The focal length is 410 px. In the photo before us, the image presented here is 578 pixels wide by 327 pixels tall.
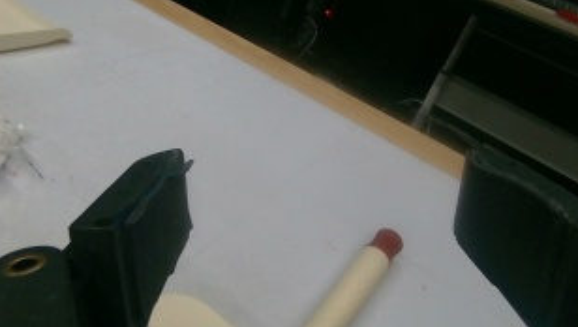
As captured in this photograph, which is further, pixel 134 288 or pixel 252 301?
pixel 252 301

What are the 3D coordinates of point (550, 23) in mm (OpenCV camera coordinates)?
(631, -337, 974)

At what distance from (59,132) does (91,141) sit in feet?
0.087

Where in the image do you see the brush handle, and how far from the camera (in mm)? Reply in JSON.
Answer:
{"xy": [340, 305], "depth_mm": 255}

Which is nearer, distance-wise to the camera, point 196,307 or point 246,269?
point 196,307

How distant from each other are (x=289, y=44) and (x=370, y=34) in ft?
1.206

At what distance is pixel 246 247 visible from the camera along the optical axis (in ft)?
0.933

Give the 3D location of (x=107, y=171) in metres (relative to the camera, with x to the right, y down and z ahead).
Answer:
(-0.135, 0.006, 0.305)

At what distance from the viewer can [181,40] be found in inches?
20.35

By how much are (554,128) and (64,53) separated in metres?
1.547

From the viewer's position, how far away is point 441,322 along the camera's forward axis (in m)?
0.278

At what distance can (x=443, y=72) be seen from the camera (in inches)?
62.20

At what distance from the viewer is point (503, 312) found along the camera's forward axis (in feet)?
0.978

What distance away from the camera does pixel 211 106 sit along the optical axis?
1.354 feet

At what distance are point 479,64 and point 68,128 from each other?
1496 mm

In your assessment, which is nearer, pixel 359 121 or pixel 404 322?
pixel 404 322

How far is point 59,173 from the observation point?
0.291 m

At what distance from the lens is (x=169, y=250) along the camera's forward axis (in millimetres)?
87
